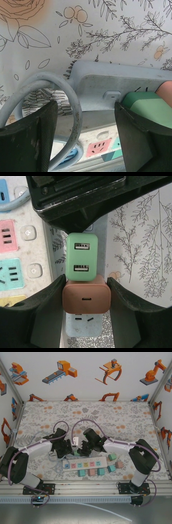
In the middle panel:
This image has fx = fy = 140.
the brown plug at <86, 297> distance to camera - 12 centimeters
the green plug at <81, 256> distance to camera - 11 centimeters
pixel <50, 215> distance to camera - 8 centimeters
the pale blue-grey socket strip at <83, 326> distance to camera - 17 centimeters
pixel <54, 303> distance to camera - 10 centimeters
